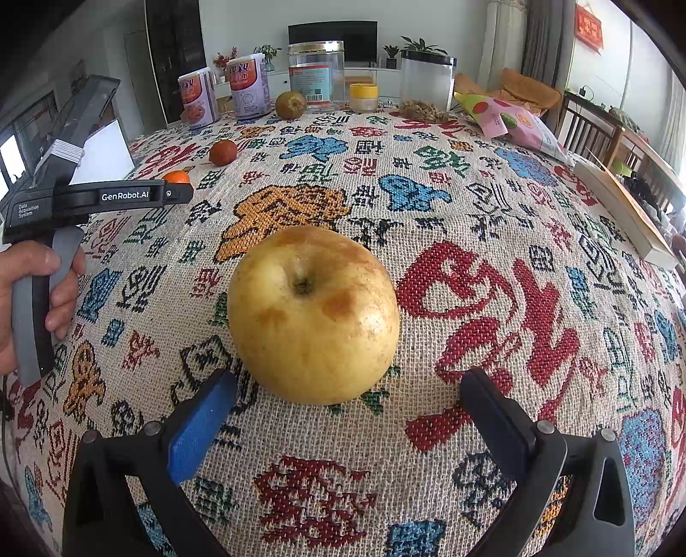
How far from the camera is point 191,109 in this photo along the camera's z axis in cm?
32.9

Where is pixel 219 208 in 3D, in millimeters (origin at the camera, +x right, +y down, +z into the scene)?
(-104, -71, 192)

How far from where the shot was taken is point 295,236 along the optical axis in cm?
8.8

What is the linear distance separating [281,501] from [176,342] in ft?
0.313

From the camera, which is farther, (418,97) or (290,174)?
(418,97)

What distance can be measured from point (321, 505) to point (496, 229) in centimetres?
19.0

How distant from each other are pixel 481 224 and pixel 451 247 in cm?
3.2

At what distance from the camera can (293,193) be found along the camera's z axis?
197 millimetres

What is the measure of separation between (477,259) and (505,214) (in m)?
0.070

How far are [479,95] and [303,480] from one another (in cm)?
50.9

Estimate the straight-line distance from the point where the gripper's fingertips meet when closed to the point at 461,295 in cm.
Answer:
7.3

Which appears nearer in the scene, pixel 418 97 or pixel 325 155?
pixel 325 155

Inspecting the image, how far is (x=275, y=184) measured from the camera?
206 mm

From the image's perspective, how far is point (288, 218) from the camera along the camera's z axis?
0.175 meters

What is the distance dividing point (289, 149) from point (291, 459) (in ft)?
0.913

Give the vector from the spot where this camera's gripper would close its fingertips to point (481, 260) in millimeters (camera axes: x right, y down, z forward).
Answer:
(85, -58, 22)

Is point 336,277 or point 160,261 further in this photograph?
point 160,261

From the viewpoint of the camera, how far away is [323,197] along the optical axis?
7.59 inches

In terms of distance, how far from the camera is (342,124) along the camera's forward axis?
0.303 metres

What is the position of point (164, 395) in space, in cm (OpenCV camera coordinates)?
(-9.1, 5.0, 10.2)

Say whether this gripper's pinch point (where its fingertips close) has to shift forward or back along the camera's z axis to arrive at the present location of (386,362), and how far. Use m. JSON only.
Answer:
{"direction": "back", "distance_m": 0.045}

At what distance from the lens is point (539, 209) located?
0.637 feet

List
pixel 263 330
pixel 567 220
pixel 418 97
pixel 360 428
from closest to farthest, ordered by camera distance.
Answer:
pixel 263 330
pixel 360 428
pixel 567 220
pixel 418 97

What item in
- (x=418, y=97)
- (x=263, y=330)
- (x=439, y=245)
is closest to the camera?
(x=263, y=330)

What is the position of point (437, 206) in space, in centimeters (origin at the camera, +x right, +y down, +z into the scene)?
(6.9, -6.7, 18.5)

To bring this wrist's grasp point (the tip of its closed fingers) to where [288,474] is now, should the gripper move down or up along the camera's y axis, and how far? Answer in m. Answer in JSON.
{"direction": "down", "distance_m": 0.035}

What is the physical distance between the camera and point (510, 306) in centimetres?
13.1
